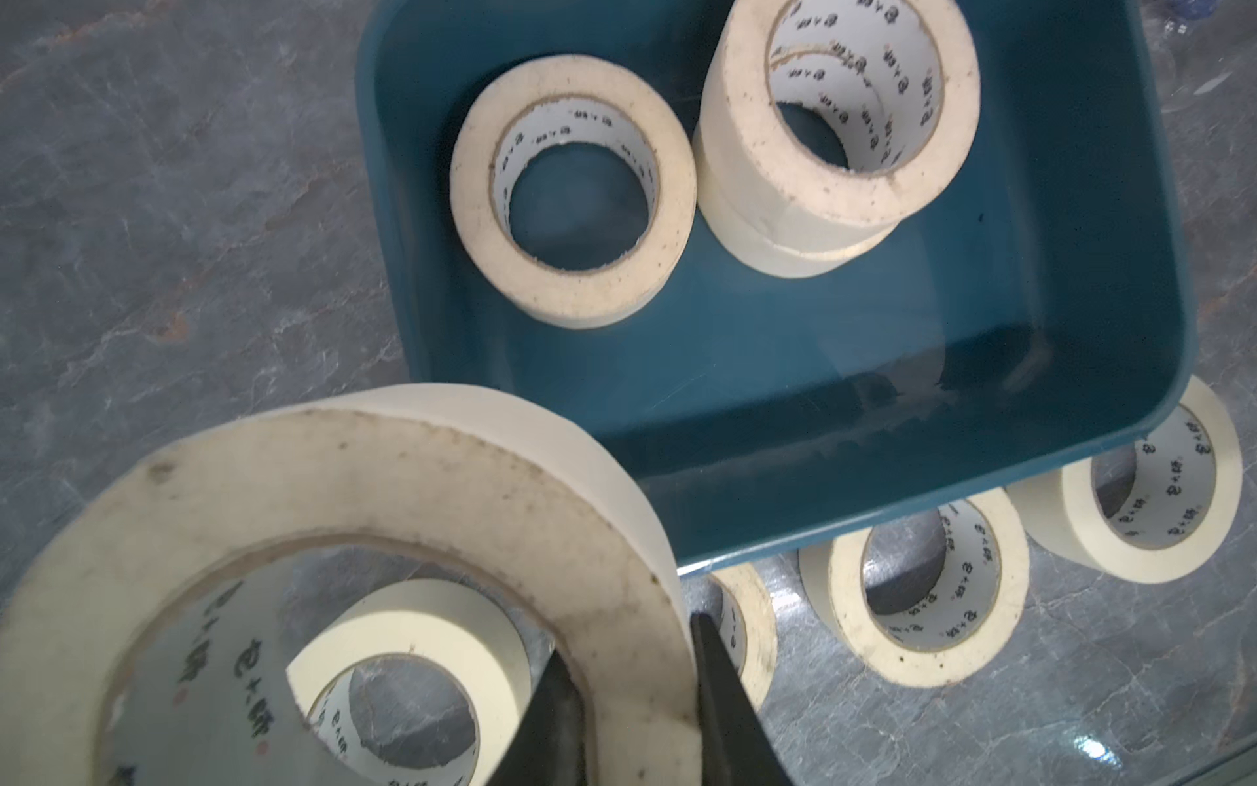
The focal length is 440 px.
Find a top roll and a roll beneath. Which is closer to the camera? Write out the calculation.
Top roll: at (879, 67), depth ≈ 21.2 cm
Roll beneath: at (1071, 525), depth ≈ 24.1 cm
Depths: 21.2 < 24.1
Answer: top roll
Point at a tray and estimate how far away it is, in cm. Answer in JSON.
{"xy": [801, 411], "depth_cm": 25.7}
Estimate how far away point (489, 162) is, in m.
0.202
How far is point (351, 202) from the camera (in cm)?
23.8
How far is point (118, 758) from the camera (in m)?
0.070
